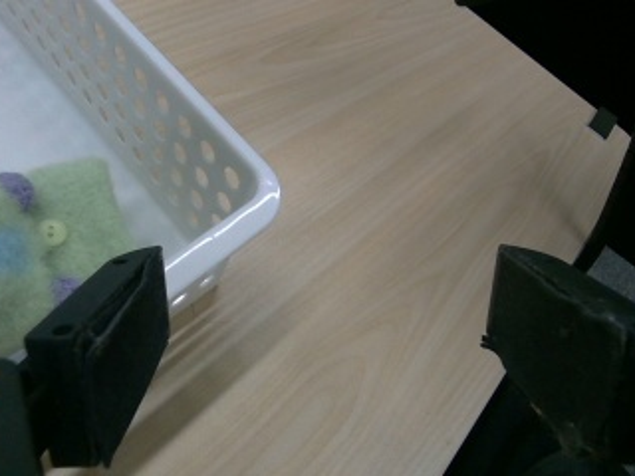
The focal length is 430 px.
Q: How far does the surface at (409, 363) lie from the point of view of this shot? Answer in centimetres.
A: approximately 22.8 centimetres
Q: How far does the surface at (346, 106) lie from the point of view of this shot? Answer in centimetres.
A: approximately 31.9 centimetres
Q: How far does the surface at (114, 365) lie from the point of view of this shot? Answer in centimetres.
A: approximately 6.7 centimetres
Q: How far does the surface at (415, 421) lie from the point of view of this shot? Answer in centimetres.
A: approximately 21.3 centimetres
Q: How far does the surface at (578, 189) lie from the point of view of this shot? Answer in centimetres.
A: approximately 36.0 centimetres
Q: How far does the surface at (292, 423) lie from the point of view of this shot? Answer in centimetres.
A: approximately 19.2 centimetres
